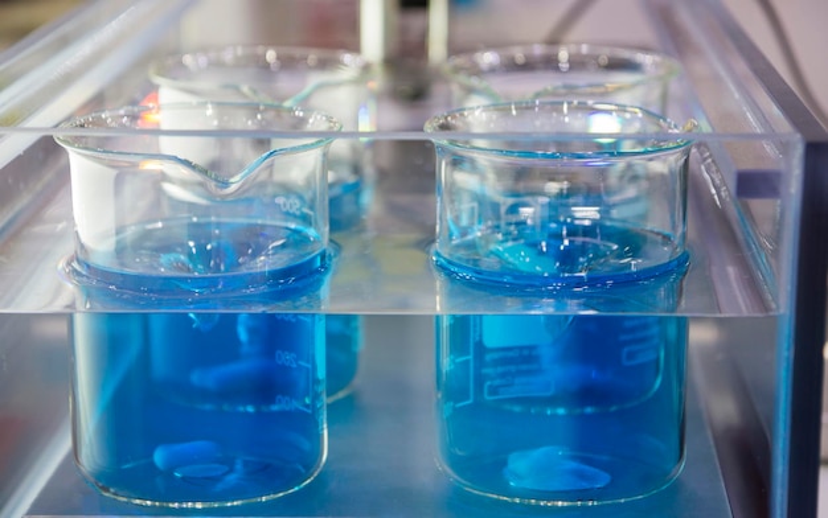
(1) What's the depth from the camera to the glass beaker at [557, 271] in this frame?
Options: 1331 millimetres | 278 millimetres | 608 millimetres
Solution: 608 millimetres
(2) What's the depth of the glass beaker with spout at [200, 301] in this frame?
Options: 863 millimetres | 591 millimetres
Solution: 591 millimetres
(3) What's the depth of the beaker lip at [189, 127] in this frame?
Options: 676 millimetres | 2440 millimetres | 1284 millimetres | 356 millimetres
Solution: 676 millimetres
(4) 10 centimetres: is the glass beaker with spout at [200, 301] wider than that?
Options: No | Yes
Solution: No
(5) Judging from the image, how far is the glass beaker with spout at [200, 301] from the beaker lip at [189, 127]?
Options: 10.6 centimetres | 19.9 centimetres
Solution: 10.6 centimetres
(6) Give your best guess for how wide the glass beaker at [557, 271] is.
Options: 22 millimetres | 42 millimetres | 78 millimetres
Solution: 78 millimetres
